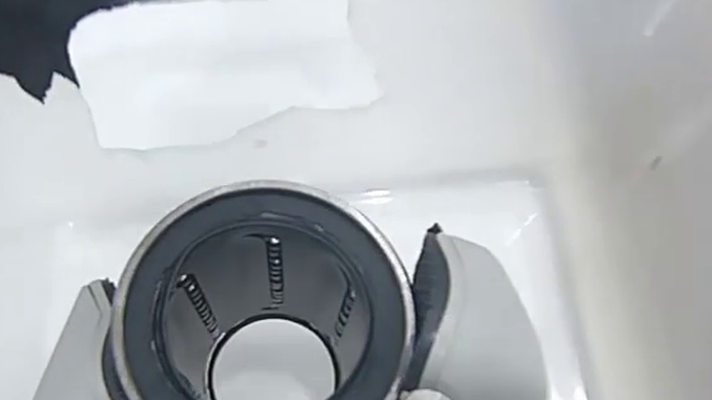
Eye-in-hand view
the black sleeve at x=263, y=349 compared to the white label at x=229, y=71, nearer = The white label
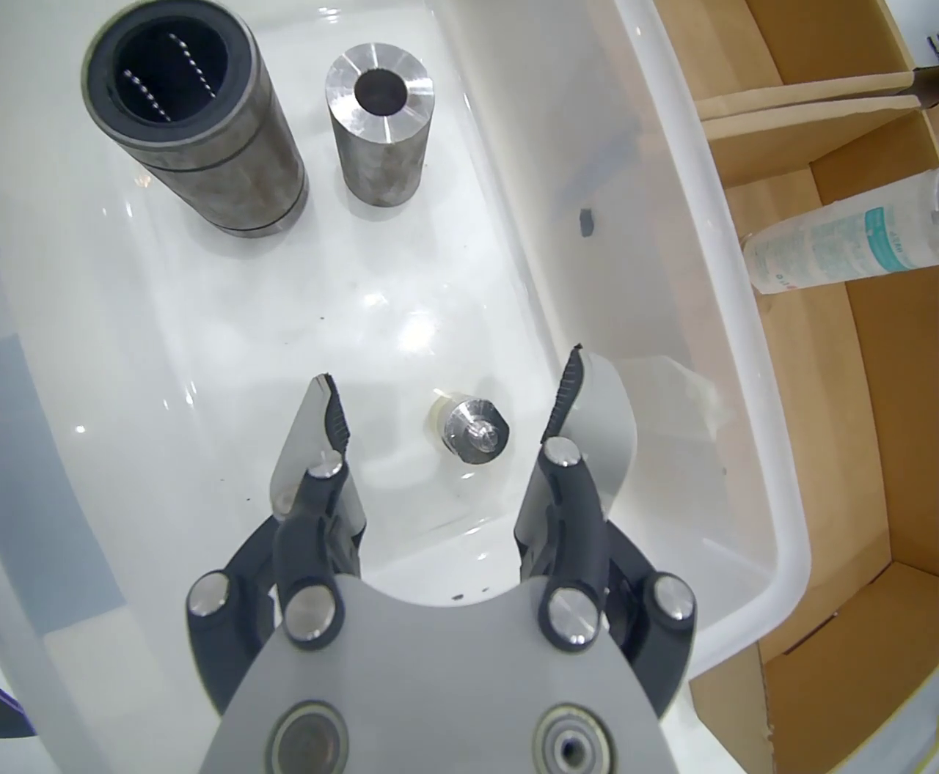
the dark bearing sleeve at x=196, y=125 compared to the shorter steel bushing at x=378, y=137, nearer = The dark bearing sleeve
